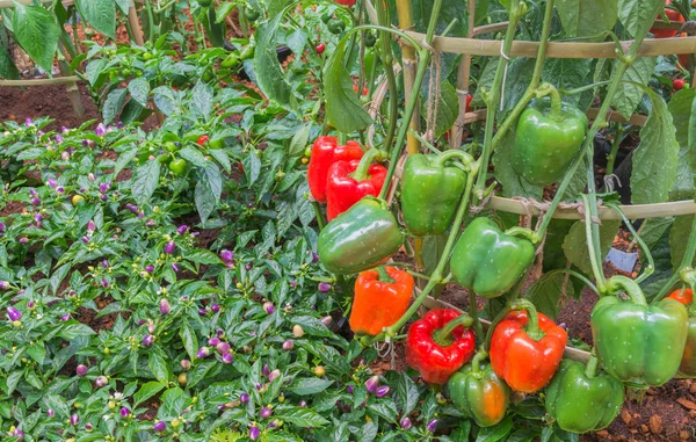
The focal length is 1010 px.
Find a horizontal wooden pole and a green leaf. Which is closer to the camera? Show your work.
Horizontal wooden pole: pixel (486, 324), depth ~ 117.6 cm
Green leaf: pixel (654, 156), depth ~ 99.2 cm
Comparison: 99.2 < 117.6
Closer: green leaf
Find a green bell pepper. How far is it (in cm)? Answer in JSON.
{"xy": [638, 335], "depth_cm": 91.8}
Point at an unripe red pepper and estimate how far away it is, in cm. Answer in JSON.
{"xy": [527, 348], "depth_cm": 103.1}
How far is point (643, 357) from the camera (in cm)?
92.9
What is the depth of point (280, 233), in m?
1.426
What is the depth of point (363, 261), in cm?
101.4
